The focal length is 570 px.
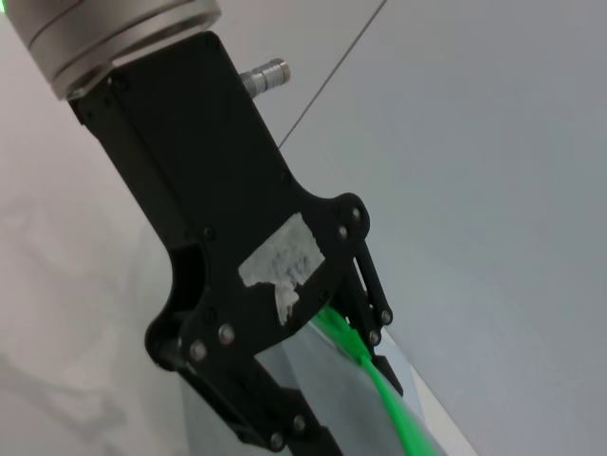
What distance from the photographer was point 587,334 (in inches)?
16.66

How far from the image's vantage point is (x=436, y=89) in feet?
1.69

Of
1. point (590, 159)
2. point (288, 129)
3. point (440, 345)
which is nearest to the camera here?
point (590, 159)

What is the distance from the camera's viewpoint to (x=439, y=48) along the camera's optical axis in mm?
515

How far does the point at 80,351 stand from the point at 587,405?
0.35 metres

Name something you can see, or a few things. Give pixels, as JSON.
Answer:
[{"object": "strip", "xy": [379, 389]}]

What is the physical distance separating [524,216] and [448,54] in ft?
0.52

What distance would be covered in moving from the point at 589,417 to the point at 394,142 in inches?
10.97

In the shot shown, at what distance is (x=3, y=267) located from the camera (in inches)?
12.07

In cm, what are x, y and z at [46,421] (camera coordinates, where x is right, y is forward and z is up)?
(-11.7, 25.9, -8.6)

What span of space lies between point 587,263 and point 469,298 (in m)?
0.10

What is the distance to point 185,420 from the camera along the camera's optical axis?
1.005ft

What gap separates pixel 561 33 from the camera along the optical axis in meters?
0.45

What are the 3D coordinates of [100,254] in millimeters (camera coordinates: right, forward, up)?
(-131, 362, -15)

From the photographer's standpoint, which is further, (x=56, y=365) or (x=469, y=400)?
(x=469, y=400)

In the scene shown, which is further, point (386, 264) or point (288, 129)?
point (288, 129)

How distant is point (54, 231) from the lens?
35.2cm

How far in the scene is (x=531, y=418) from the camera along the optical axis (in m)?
0.45
